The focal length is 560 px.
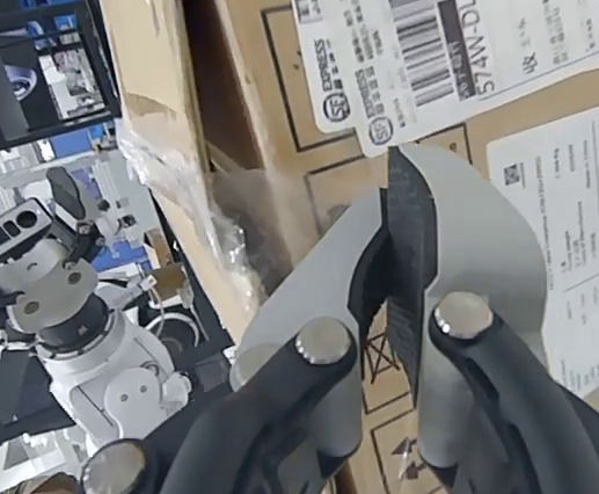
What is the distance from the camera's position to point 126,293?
59.7cm

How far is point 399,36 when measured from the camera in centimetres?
13.5

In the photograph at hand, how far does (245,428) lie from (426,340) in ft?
0.088

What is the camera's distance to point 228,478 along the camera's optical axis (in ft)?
0.241

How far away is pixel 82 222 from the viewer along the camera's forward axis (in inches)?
20.17

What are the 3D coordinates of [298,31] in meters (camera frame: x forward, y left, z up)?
(0.128, 0.002, 0.049)

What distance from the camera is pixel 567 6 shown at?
0.146 metres

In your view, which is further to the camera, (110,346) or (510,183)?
(110,346)

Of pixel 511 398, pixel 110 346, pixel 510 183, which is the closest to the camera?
pixel 511 398

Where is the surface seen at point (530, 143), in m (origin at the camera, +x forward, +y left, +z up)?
(0.157, -0.067, 0.029)

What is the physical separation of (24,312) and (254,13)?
46.4 cm

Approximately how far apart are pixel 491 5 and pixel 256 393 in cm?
11.6

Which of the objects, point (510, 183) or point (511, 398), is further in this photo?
point (510, 183)

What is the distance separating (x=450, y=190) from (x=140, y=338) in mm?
551

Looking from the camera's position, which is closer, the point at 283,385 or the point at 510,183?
the point at 283,385

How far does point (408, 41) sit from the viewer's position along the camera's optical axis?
0.446 ft

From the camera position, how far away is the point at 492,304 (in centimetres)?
9.1

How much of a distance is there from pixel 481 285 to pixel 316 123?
64mm

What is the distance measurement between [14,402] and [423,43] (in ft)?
3.162

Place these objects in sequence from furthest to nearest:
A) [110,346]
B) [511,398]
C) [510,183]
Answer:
[110,346], [510,183], [511,398]

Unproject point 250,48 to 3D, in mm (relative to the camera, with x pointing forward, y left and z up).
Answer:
(126, 12, 44)

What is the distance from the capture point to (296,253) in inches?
5.77

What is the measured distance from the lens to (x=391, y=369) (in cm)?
16.5
